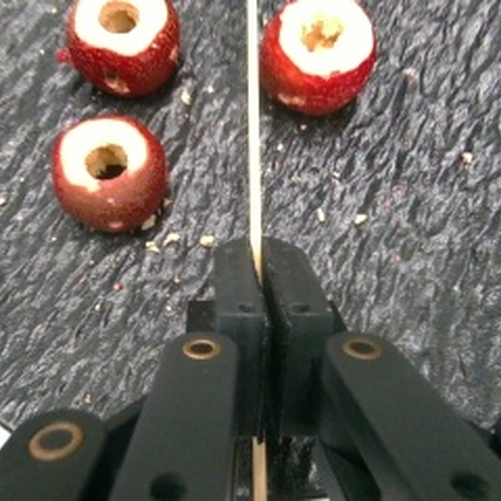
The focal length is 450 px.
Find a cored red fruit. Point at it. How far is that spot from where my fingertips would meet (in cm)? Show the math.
Where the fingertips would meet: pixel (247, 280), depth ≈ 11.4 cm
Cored red fruit: pixel (318, 44), depth ≈ 11.7 cm
Ahead = object depth - fingertip depth = 11.7 - 11.4 = 0.3 cm
Right of the fingertips ≈ 1.9 cm
Down from the fingertips ≈ -6.1 cm
Total distance = √(ahead² + right² + down²) = √(0.3² + 1.9² + (-6.1)²) = 6.4 cm
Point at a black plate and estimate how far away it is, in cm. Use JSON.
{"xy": [474, 270], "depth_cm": 11.4}
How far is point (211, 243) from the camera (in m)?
0.123
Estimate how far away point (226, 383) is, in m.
0.064
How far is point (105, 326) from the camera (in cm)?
11.4
